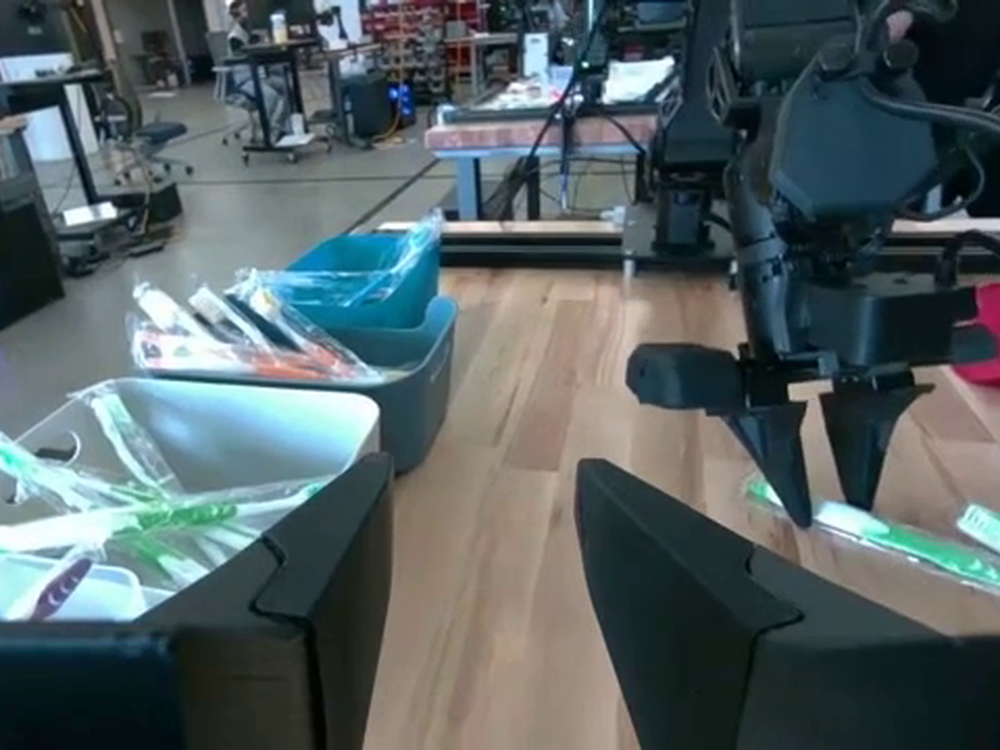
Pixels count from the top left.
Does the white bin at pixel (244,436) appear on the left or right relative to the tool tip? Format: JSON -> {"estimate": "left"}
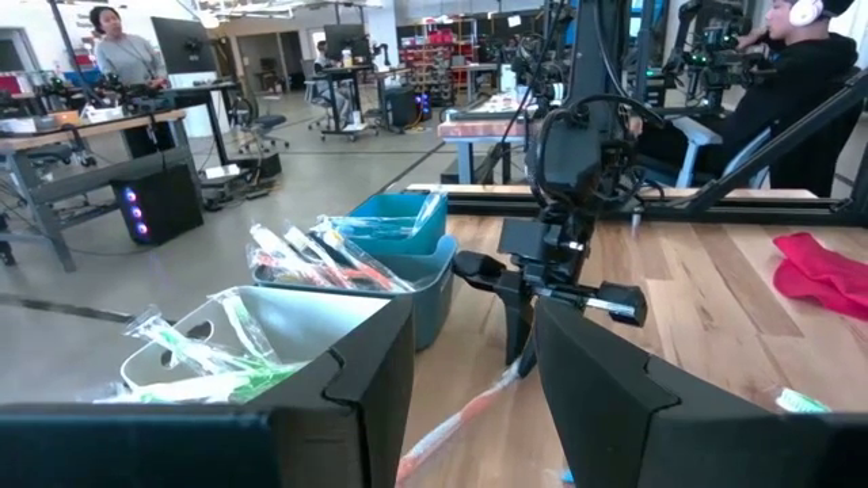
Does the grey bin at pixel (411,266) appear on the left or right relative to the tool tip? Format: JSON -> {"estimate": "left"}
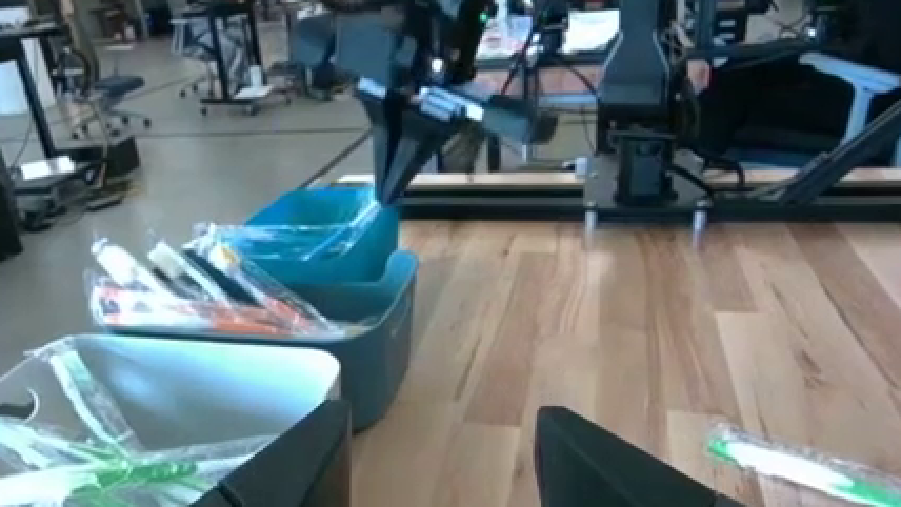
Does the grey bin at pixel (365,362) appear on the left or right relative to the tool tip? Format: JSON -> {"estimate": "left"}
